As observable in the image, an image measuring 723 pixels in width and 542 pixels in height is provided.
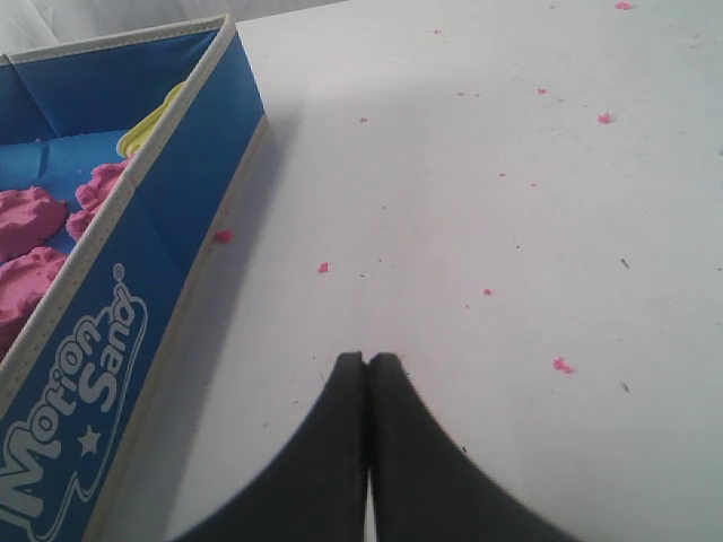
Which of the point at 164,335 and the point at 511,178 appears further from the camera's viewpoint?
the point at 511,178

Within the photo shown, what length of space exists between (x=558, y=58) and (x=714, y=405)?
32.6 cm

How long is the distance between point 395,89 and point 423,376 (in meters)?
0.289

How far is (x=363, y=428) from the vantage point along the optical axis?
0.289 feet

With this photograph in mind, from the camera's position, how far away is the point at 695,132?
0.368m

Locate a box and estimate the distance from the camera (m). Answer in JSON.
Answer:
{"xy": [134, 259], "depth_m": 0.285}

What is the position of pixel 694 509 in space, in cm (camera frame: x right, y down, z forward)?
(12.3, 9.7, 20.6)

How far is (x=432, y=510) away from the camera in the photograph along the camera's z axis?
2.54 inches

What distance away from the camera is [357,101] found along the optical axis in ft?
1.567

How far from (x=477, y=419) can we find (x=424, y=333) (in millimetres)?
54

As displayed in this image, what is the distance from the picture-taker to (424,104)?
17.87 inches

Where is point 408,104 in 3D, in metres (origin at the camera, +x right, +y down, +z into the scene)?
(0.040, -0.117, 0.458)

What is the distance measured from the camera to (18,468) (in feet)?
0.670

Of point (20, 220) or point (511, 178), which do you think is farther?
point (20, 220)

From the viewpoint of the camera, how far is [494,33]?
522 millimetres

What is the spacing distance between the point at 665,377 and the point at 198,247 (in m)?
0.271

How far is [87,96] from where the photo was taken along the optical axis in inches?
18.80

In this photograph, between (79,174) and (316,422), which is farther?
(79,174)
